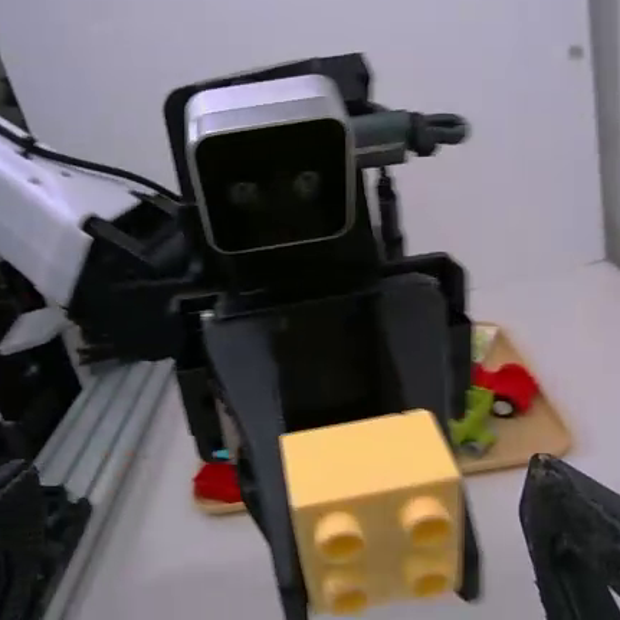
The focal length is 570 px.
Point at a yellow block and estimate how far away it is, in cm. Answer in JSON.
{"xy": [376, 505], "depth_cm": 10.2}
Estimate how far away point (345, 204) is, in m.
0.165
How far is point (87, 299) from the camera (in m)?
0.278
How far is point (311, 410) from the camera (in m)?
0.195
